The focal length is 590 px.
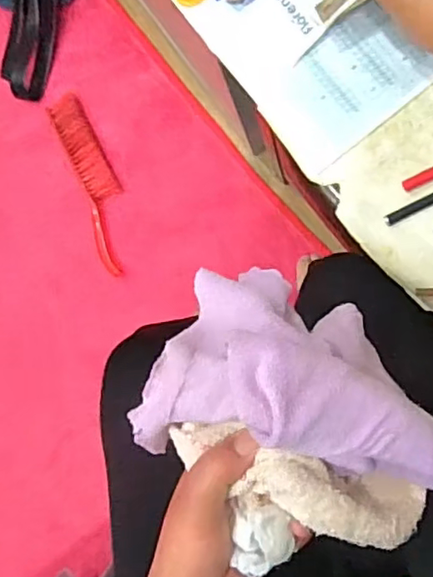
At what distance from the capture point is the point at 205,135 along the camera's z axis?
111.0 cm

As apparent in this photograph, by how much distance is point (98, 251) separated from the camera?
1113 millimetres

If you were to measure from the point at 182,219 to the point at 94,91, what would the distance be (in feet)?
0.98

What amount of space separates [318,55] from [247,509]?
0.35 m

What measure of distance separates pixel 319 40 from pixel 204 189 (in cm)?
64.7

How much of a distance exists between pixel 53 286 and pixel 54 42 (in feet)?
1.57

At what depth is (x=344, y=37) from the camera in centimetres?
47.3

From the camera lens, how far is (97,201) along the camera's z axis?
112.3cm

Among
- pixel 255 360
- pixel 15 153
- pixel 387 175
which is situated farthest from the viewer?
pixel 15 153

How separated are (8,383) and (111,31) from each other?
684 millimetres

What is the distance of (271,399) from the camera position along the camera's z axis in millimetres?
280

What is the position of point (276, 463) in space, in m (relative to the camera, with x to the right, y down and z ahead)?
(0.032, 0.091, 0.307)

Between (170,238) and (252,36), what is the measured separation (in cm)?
64.8

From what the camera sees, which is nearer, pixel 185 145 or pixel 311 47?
pixel 311 47

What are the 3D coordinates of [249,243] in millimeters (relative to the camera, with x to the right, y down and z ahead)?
(64, -85, 1079)

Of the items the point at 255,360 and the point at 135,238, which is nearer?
the point at 255,360

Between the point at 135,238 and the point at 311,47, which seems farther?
the point at 135,238

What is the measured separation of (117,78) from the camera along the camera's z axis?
44.97 inches

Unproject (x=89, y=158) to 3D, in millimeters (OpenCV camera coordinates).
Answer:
(-233, -245, 1129)

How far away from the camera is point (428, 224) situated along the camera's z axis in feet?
1.46

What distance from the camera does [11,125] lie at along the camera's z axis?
46.90 inches

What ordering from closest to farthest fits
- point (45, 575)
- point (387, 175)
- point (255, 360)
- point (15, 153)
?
point (255, 360) → point (387, 175) → point (45, 575) → point (15, 153)

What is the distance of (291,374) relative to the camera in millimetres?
286
